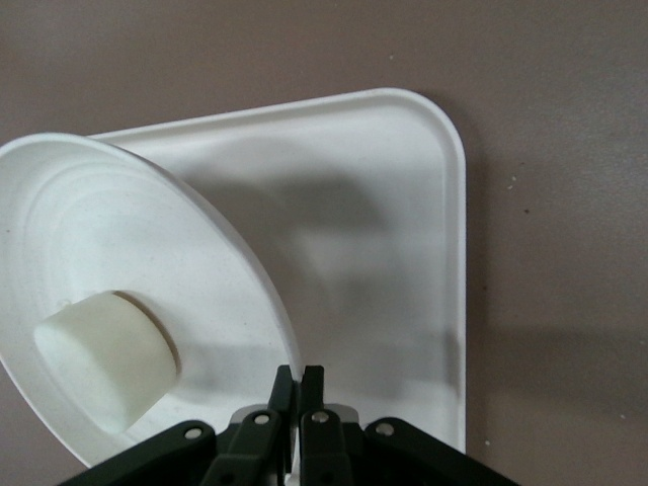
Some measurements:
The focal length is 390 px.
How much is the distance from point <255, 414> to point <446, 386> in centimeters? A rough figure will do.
10

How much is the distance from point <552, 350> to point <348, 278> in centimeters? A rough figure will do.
9

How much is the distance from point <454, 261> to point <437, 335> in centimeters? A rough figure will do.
4

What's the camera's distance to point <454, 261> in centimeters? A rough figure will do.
17

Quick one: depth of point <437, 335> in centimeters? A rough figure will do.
18

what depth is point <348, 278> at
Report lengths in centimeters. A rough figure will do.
19

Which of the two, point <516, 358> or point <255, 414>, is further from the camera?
point <516, 358>

